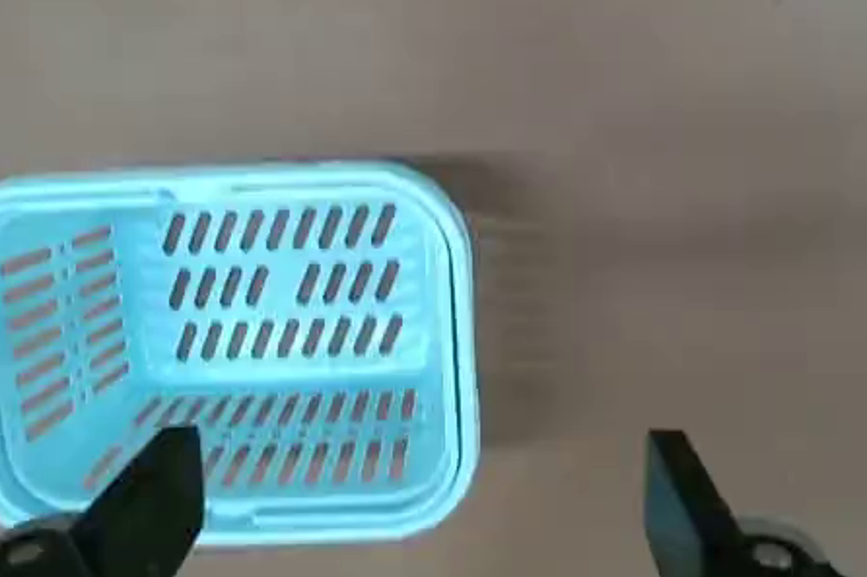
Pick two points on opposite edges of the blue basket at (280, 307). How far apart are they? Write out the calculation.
Physical size ≈ 23.7 cm
Edges: (198, 170), (214, 543)
Size in pixels = √((214 - 198)² + (543 - 170)²) = 373 px
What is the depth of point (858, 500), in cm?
65.2
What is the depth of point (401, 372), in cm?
63.7
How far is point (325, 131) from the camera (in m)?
0.611
